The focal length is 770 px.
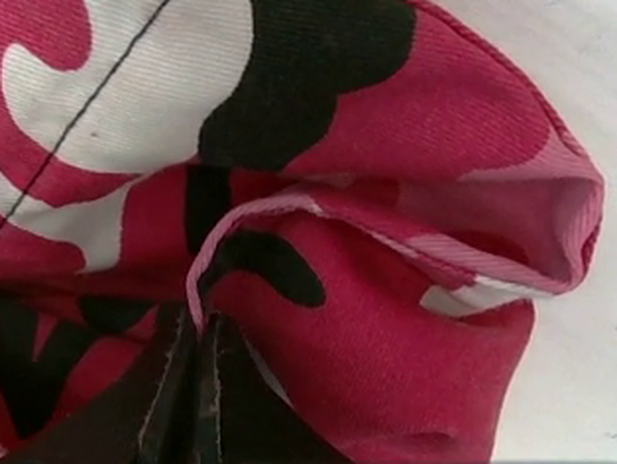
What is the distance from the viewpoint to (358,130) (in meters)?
0.124

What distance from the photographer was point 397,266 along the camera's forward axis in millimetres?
139

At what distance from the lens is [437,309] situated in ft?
0.465

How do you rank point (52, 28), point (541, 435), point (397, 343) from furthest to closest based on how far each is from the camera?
1. point (541, 435)
2. point (397, 343)
3. point (52, 28)

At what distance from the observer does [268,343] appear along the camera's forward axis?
0.137 meters

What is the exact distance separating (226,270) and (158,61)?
4.2cm

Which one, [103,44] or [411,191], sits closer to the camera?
[103,44]

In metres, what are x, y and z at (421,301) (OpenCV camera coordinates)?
(0.020, 0.013, 0.141)

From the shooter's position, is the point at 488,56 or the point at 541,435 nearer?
the point at 488,56

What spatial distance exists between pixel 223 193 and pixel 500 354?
0.058 meters

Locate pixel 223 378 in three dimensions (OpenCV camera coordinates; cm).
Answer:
(-1.2, 2.0, 10.5)

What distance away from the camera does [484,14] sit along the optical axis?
0.467 ft

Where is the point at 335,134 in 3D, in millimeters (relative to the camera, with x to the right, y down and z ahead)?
(4, -15, 124)

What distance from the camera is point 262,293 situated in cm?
13.8

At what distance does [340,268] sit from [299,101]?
0.031 m

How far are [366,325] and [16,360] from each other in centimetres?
6.6

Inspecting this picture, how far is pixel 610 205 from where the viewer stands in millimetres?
160

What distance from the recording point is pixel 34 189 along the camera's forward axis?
0.126 metres

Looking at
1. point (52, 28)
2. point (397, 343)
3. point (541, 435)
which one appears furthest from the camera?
point (541, 435)

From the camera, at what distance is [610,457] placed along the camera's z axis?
0.628 ft

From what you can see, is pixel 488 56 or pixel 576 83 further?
pixel 576 83

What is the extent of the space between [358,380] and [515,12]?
7.1cm
